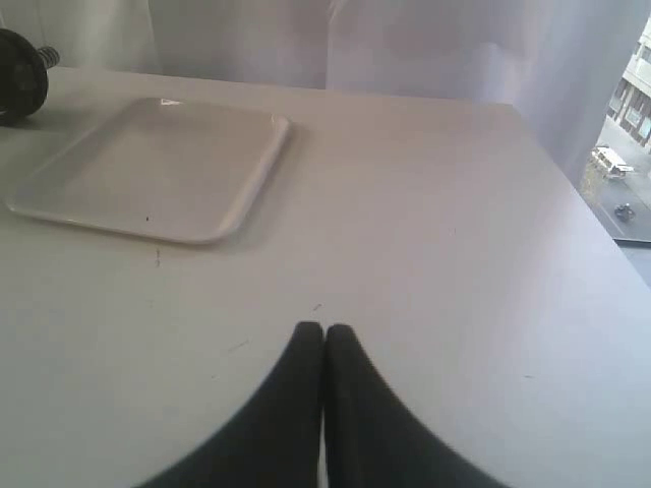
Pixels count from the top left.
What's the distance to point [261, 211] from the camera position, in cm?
44.1 cm
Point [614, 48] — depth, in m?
0.638 m
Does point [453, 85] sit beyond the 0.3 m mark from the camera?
yes
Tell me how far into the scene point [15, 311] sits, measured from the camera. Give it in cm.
33.2 cm
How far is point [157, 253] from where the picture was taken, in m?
0.388 m
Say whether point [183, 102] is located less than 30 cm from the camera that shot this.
no
